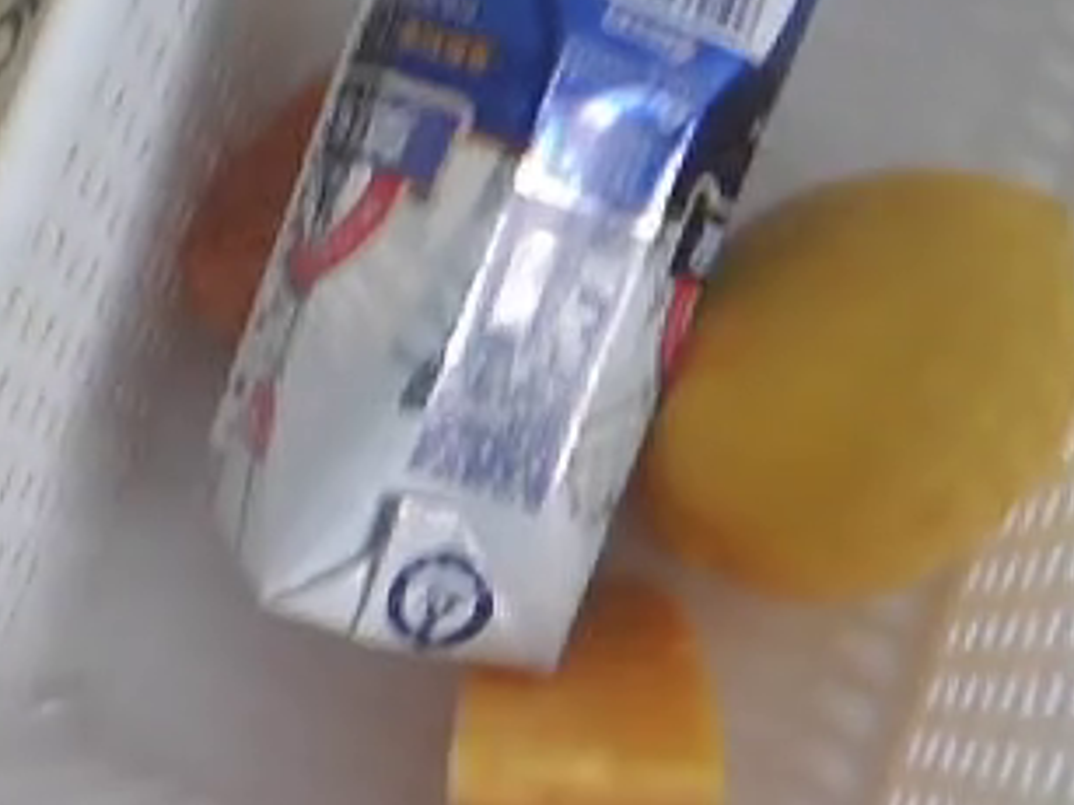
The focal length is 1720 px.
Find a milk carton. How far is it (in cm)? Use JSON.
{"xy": [512, 246], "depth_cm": 20.7}
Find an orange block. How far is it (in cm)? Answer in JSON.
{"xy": [582, 750], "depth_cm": 21.3}
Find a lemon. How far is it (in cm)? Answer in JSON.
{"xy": [865, 383], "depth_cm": 22.3}
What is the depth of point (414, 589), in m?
0.216
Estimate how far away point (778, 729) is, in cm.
26.8
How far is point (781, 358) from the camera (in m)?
0.226
